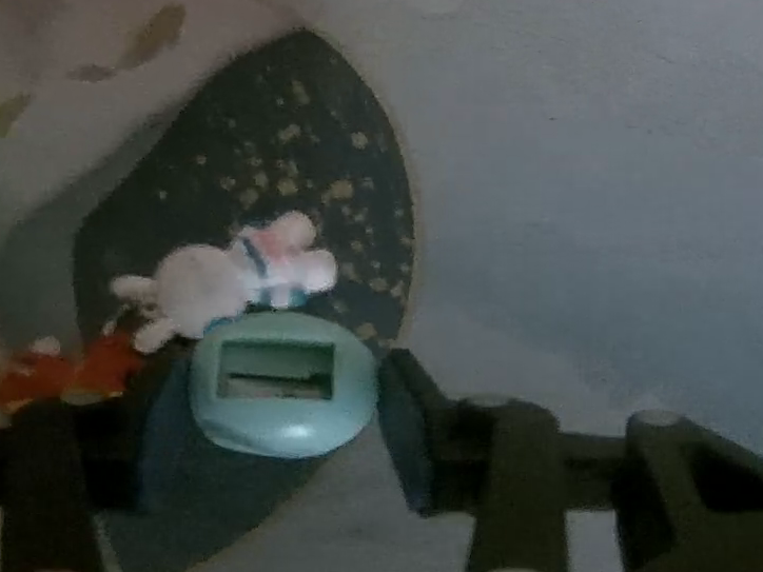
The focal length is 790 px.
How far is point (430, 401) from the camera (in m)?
0.117
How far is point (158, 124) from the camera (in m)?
0.253
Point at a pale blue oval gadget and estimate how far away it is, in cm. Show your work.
Pixel: (278, 383)
Edge pixels: (282, 312), (282, 457)
Size in pixels = 457 - 312 = 145 px
Actual size ≈ 2.9 cm
Distance from the camera = focal length × actual size / size in pixels = 790 × 2.9 / 145 = 15.8 cm
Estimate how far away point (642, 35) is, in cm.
25.9
